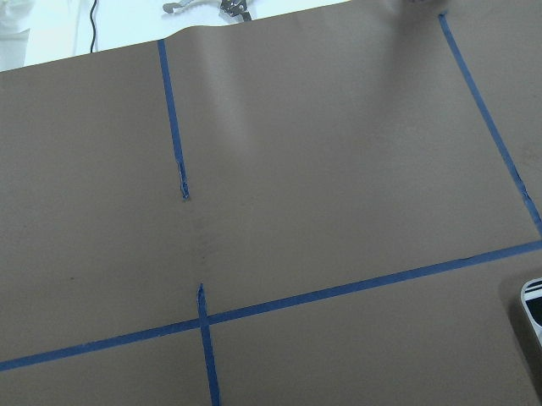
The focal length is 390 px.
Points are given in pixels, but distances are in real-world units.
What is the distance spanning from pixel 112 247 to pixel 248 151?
0.668 feet

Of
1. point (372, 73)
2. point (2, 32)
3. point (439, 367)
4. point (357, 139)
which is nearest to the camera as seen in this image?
point (439, 367)

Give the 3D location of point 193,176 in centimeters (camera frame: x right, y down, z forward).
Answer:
(-9.9, -3.7, 49.9)

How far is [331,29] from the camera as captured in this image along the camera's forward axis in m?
0.566

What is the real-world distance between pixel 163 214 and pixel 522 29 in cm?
55.5

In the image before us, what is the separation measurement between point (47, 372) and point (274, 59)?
0.478 metres

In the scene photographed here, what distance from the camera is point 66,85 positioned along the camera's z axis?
555 millimetres

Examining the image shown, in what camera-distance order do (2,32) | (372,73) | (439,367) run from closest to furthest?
(439,367) → (372,73) → (2,32)

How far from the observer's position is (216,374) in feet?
1.376

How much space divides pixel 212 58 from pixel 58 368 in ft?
1.424

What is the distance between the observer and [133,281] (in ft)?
1.499

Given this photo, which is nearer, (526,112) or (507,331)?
(507,331)

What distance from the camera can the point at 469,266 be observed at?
0.446 meters

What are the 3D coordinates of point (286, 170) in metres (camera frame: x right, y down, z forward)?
(0.019, -0.044, 0.496)

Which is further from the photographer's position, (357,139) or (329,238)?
(357,139)

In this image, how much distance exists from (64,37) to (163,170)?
1.275 ft

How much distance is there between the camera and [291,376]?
0.416 meters

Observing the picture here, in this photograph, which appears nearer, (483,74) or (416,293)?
(416,293)

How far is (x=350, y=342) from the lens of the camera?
424 millimetres

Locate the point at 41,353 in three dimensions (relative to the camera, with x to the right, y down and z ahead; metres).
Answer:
(-0.254, 0.165, 0.434)

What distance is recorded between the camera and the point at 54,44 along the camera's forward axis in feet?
2.259

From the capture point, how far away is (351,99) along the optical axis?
0.527 m

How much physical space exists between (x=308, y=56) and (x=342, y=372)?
0.410 m
